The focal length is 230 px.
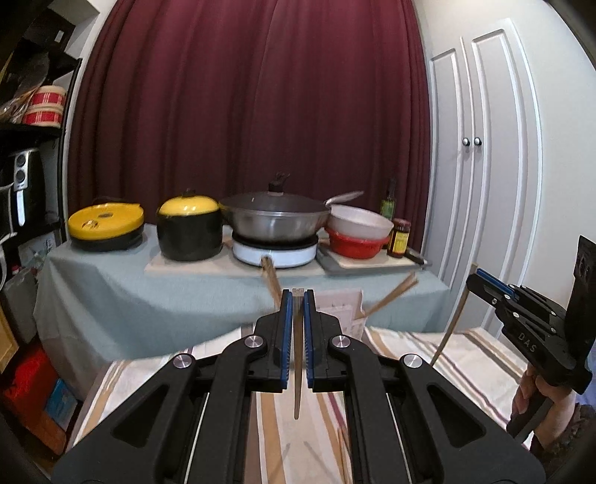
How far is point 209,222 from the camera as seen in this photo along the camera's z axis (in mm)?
617

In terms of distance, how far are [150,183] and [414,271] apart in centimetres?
113.0

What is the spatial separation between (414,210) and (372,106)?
1.828ft

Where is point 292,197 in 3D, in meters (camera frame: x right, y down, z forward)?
(-0.015, -0.125, 0.662)

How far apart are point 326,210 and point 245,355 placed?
1.909 feet

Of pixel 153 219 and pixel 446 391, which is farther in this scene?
pixel 153 219

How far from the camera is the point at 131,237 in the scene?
0.585 m

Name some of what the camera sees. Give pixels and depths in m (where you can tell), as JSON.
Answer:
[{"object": "striped tablecloth", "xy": [469, 357], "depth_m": 0.406}, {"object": "yellow-lidded pot", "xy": [188, 227], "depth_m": 0.578}, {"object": "wooden chopstick", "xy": [297, 380]}, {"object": "white burner", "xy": [282, 255], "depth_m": 0.588}, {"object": "grey-clothed side table", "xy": [112, 283], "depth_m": 0.448}, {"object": "white perforated utensil holder", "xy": [348, 311], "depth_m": 0.408}]

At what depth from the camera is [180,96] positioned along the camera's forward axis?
787mm

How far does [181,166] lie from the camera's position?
0.892m

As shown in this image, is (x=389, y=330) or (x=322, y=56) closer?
(x=389, y=330)

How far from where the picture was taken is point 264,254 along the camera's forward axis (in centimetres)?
57.8

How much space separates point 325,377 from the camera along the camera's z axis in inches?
2.41

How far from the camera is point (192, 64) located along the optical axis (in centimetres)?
73.7

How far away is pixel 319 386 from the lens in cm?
6.1

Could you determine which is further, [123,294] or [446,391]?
[123,294]

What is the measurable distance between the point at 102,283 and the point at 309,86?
1.079m

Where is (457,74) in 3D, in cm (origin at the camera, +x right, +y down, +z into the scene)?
(76.5, -79.5, 66.8)
